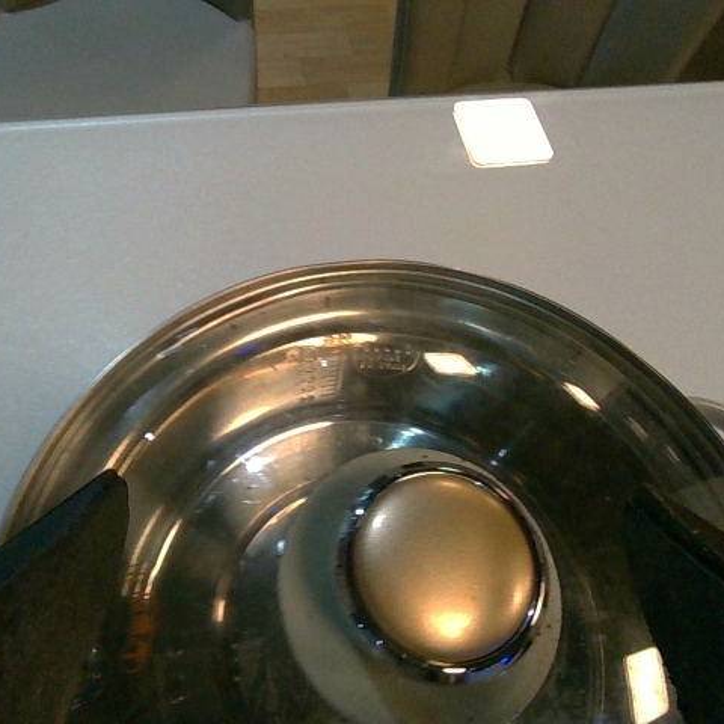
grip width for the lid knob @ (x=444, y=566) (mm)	39
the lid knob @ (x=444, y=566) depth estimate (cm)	12.6
